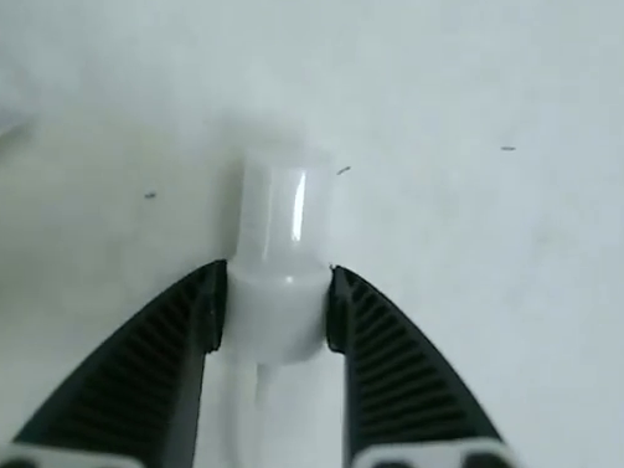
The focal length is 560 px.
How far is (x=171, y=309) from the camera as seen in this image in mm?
112

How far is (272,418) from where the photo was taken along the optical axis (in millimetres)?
147

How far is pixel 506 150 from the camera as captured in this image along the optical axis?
13.3 cm

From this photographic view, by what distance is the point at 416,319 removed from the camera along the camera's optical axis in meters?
0.145

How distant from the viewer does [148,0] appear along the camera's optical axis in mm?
113

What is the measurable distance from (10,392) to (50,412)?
6.0 cm

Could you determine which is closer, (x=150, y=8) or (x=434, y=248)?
(x=150, y=8)

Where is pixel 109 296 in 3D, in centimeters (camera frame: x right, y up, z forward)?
(-4.7, -1.5, 13.0)

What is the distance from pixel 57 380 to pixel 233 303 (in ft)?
0.160

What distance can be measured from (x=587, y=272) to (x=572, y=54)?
5.5 centimetres

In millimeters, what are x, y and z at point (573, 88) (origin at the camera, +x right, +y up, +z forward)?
(60, 34, 131)

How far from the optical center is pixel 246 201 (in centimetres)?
12.4

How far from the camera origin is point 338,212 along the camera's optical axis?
0.437 ft

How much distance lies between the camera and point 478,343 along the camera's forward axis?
14.8 centimetres

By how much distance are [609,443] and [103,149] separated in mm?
159

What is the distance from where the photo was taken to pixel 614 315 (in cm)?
15.2

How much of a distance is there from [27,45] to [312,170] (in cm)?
6.3

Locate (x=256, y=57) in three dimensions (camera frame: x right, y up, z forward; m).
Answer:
(-0.012, 0.038, 0.119)

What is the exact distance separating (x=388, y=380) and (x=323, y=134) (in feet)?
0.187
